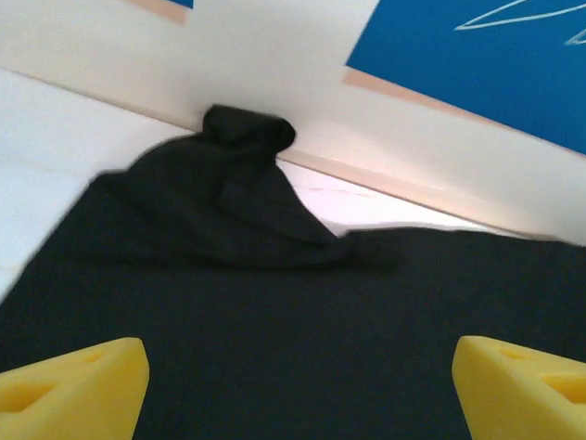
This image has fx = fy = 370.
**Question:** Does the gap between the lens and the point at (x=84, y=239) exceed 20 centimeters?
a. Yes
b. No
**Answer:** a

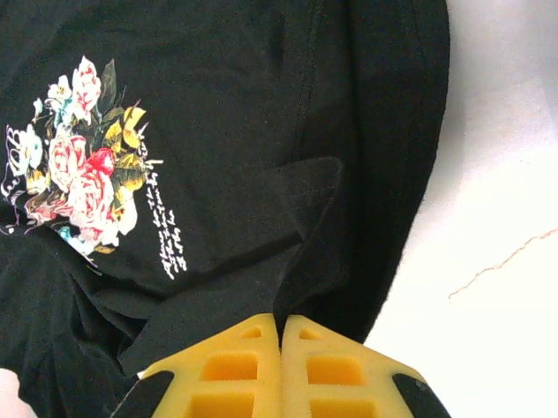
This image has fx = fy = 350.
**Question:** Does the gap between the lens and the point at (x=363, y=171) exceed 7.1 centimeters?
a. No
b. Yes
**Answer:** b

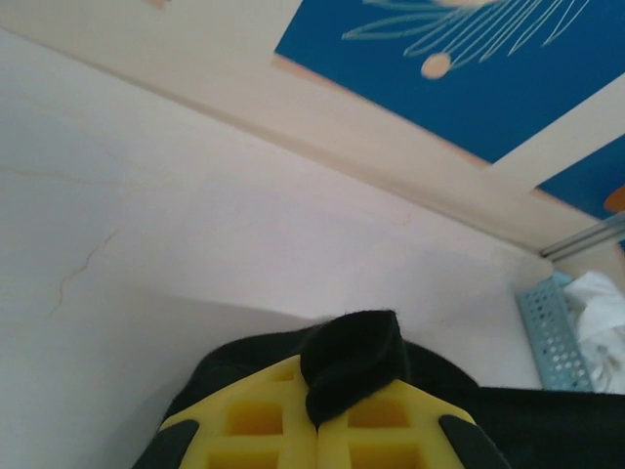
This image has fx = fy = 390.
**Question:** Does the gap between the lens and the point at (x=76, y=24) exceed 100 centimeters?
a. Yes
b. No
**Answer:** b

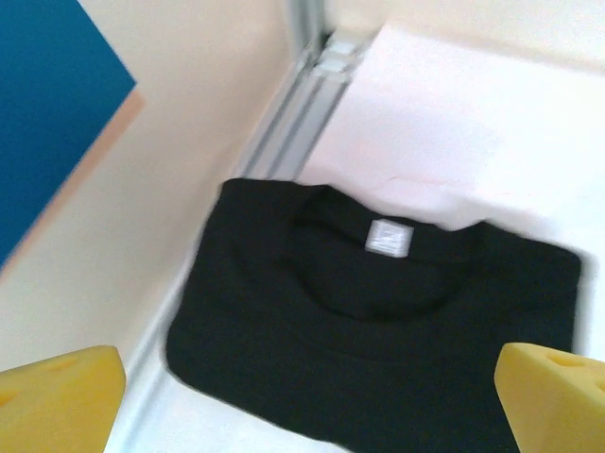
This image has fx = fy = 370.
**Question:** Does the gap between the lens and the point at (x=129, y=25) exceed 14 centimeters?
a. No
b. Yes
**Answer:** b

